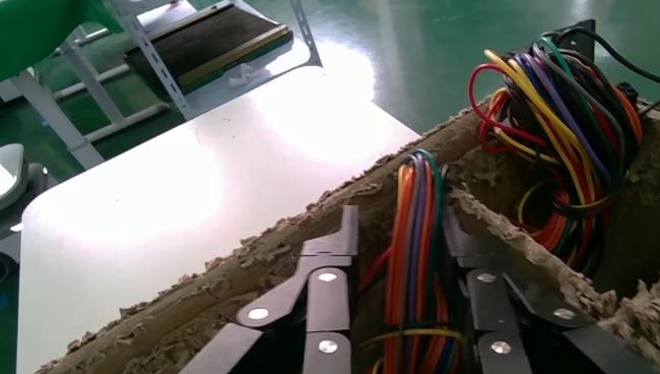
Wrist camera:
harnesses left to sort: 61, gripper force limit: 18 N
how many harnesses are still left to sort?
61 harnesses
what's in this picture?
A dark two-jaw gripper is around a bundle of colored wires in a brown, ragged-edged container, with another coiled bundle to the right and a shiny white tabletop and green floor behind.
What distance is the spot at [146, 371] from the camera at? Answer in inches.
6.5
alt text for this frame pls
A robot gripper reaches toward a bundle of multicolored wires in a rough-edged brown container beside a white table.
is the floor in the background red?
No, the floor is green.
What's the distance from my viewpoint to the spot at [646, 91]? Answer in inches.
64.2
